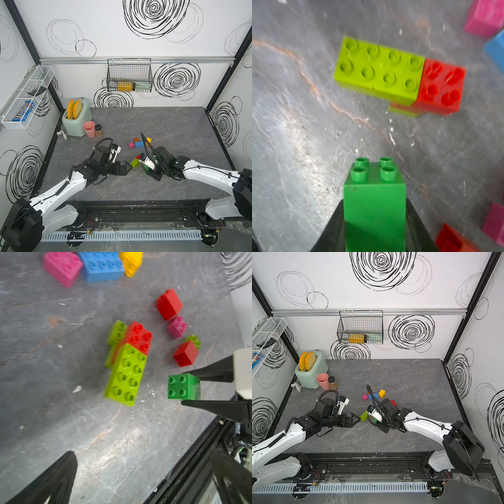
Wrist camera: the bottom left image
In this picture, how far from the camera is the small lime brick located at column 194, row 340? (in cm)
30.3 cm.

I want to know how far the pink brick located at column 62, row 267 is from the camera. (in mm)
Roughly 181 mm.

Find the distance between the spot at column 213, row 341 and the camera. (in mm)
Estimated at 388 mm.

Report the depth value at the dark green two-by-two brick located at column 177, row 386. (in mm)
About 185 mm from the camera.

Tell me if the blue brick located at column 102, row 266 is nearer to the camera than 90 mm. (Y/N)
N

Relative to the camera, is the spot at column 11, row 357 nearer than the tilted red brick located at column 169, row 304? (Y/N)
Y

